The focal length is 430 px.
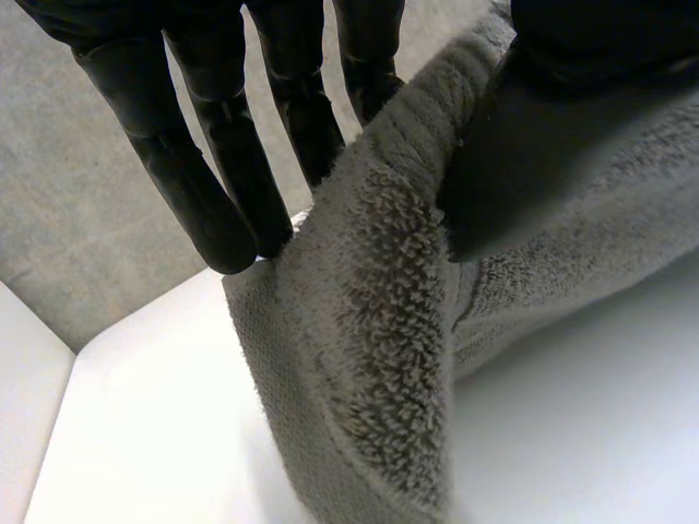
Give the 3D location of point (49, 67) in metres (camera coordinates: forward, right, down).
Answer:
(0.555, -0.393, -0.260)

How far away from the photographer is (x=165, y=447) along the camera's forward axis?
0.39 meters

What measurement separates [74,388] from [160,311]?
0.15 m

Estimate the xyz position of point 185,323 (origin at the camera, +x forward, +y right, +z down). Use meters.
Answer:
(0.581, -0.225, 0.079)

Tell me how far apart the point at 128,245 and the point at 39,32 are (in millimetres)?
295

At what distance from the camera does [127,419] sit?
0.45m

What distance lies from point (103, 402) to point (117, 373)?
5.1cm

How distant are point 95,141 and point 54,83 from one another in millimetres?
83

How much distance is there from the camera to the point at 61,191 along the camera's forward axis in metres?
0.60

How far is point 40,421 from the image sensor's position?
48.9 cm

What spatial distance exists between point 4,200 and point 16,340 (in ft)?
0.63

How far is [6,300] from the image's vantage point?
58.1 cm

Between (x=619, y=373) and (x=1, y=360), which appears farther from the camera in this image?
(x=1, y=360)

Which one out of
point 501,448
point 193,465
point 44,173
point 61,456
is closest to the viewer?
point 501,448

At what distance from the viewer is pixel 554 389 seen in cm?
29.4

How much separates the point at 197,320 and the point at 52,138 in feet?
1.05

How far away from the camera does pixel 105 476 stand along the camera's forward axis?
0.39m

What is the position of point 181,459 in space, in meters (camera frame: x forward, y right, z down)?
(0.368, -0.146, 0.167)

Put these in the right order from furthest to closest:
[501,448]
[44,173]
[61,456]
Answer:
[44,173] → [61,456] → [501,448]

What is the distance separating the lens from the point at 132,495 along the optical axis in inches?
14.05

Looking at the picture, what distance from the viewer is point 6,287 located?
0.60 m

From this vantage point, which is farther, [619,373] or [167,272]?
[167,272]

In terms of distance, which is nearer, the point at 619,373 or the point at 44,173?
the point at 619,373
